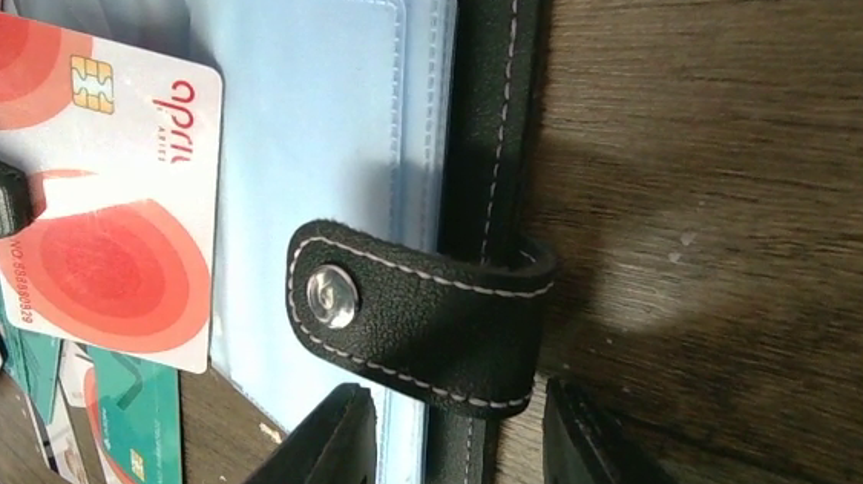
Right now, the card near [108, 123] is 9.6 cm from the gripper tips.
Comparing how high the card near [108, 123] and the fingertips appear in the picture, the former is higher.
